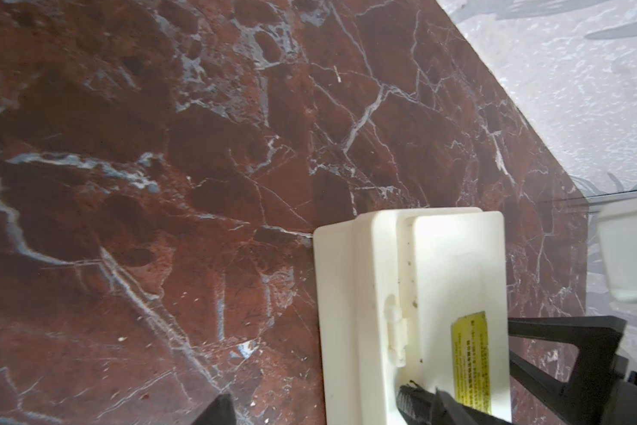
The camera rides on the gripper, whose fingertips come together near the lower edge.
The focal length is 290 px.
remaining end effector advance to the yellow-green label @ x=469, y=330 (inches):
2.4
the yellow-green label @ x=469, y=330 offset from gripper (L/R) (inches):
3.0 to the right
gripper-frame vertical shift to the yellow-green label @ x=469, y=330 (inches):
1.0 down
